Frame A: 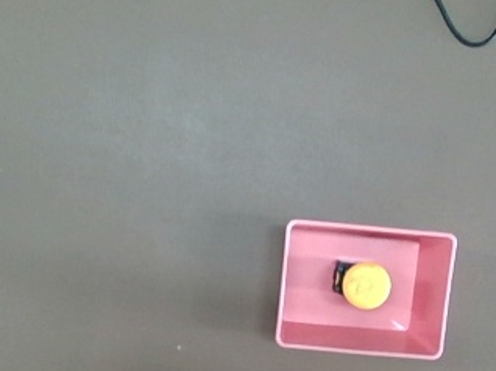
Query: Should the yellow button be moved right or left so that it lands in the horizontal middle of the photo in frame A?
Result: left
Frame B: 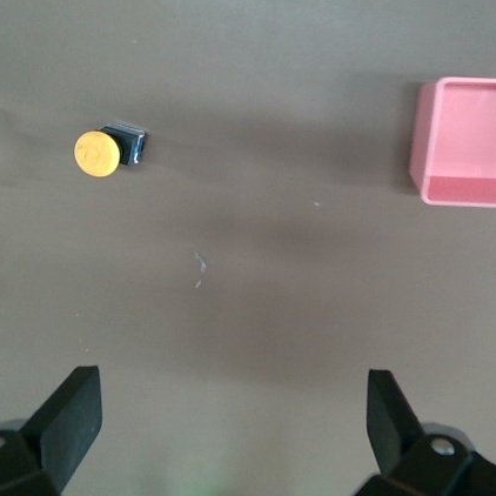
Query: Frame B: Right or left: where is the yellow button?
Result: left
